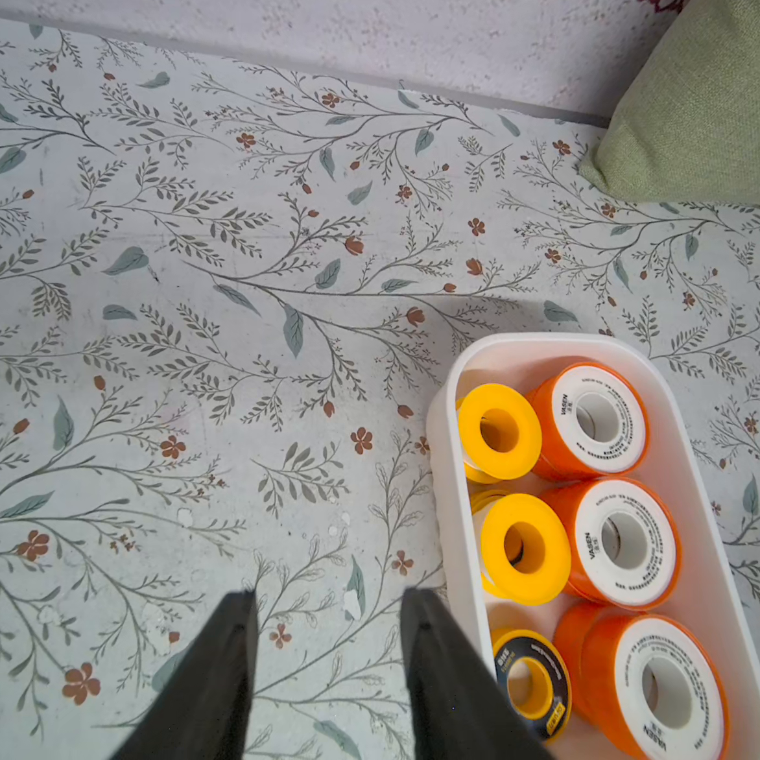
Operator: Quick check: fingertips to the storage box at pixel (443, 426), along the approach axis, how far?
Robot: 0.159 metres.
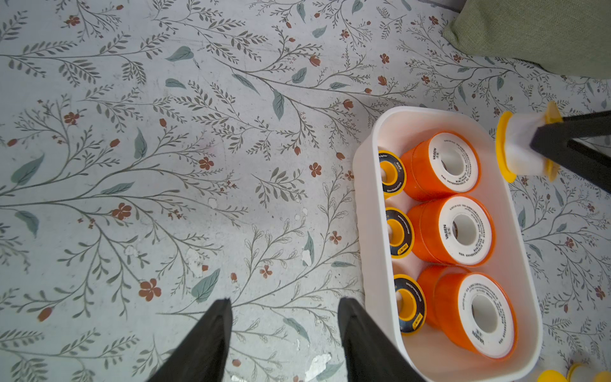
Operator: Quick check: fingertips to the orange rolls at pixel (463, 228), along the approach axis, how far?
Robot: 0.136 metres.
